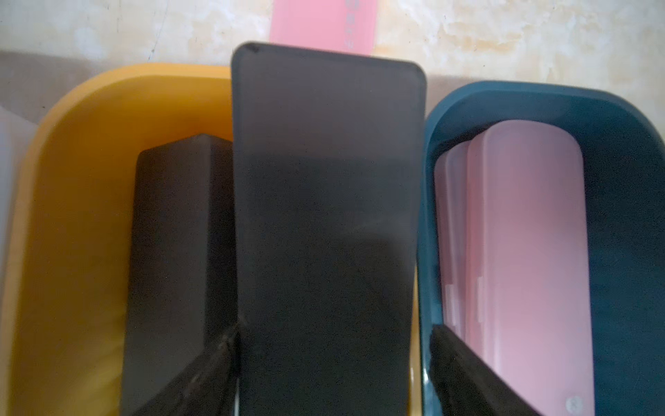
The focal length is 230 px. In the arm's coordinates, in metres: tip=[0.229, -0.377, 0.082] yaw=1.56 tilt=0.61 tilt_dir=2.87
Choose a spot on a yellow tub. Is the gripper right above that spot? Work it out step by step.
Yellow tub: pixel (82, 180)
Going straight down, the gripper lands at: (335, 337)
Offset right in the picture ≈ -0.114 m
Offset up in the picture ≈ 0.063 m
Picture right, in the arm's axes = (cos(yaw), sin(yaw)) = (cos(1.56), sin(1.56)) = (0.011, 1.000)
Picture up, in the arm's axes = (-sin(yaw), cos(yaw)) = (-1.000, 0.011)
Move = offset right · picture right + offset up · picture up = -0.114 · (0.011, 1.000) + 0.063 · (-1.000, 0.011) = (-0.064, -0.113) m
Goal = tip + move = (0.229, -0.377) + (-0.064, -0.113) = (0.165, -0.490) m
Distance to move = √((-0.064)² + (-0.113)²) = 0.130 m
Lined up (within 0.02 m)? 0.130 ≥ 0.02, so no
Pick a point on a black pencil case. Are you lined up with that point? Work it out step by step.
Black pencil case: pixel (327, 216)
Going straight down, the gripper lands at: (335, 337)
Offset right in the picture ≈ -0.005 m
Offset up in the picture ≈ 0.045 m
Picture right, in the arm's axes = (cos(yaw), sin(yaw)) = (cos(1.56), sin(1.56)) = (0.011, 1.000)
Picture up, in the arm's axes = (-sin(yaw), cos(yaw)) = (-1.000, 0.011)
Move = offset right · picture right + offset up · picture up = -0.005 · (0.011, 1.000) + 0.045 · (-1.000, 0.011) = (-0.045, -0.005) m
Goal = tip + move = (0.229, -0.377) + (-0.045, -0.005) = (0.184, -0.382) m
Distance to move = √((-0.045)² + (-0.005)²) = 0.045 m
Lined up (within 0.02 m)? 0.045 ≥ 0.02, so no
